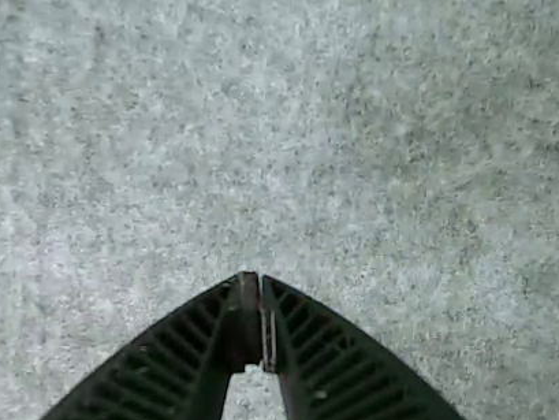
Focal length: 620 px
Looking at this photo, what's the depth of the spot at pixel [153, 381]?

3.9 inches

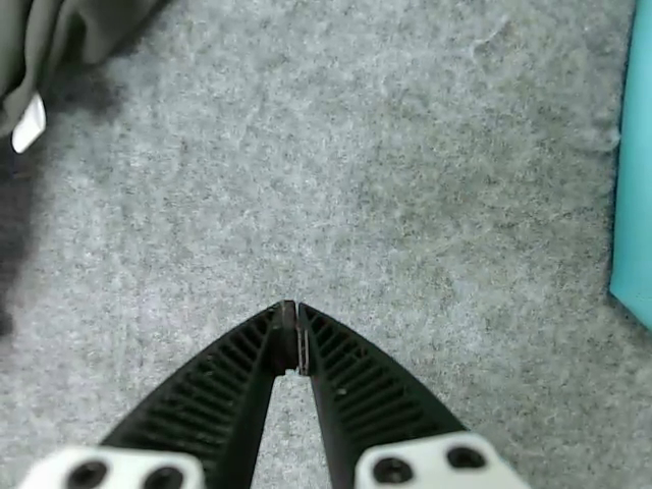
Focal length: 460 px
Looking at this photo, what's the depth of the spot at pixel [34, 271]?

7.3 inches

